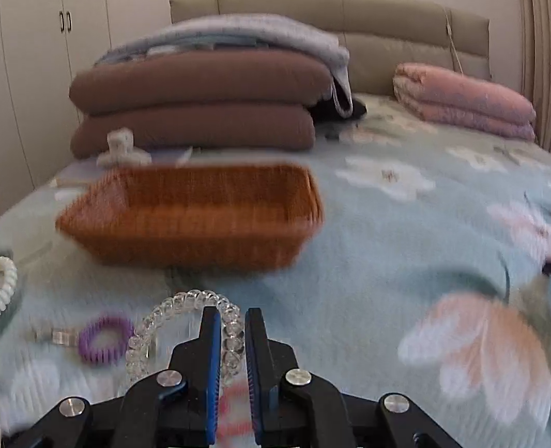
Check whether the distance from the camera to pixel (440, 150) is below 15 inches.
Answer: no
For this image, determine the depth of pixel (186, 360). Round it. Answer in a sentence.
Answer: Pixel (186, 360) has a depth from the camera of 3 inches.
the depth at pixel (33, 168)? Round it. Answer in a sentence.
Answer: The depth of pixel (33, 168) is 46 inches.
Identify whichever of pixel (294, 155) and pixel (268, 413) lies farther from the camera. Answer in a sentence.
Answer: In this photo, of pixel (294, 155) and pixel (268, 413), the more distant one is pixel (294, 155).
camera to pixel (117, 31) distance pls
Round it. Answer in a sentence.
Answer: From where the picture was taken, pixel (117, 31) is about 64 inches away.
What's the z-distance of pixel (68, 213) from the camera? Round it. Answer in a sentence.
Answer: From the lens, pixel (68, 213) is about 12 inches away.
